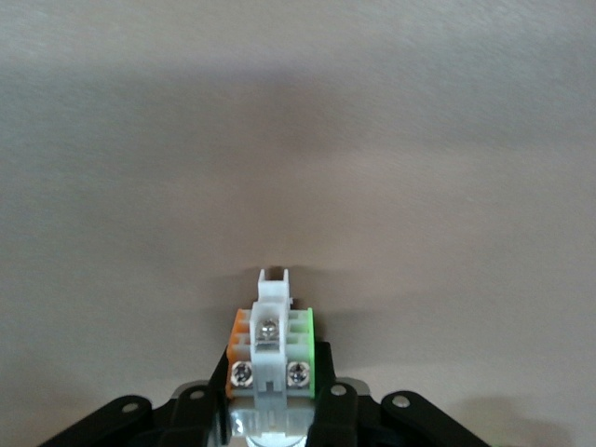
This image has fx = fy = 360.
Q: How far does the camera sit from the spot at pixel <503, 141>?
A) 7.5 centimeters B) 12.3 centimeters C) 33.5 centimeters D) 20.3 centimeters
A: B
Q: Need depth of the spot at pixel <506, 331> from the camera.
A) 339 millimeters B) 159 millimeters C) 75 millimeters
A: B
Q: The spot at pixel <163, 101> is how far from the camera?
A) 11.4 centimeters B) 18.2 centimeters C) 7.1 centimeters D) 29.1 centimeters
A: A
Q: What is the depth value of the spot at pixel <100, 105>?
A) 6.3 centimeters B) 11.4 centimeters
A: B
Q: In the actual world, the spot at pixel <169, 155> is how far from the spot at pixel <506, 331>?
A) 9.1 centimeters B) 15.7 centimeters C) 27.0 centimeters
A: B
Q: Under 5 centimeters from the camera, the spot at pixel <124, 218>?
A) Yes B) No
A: B
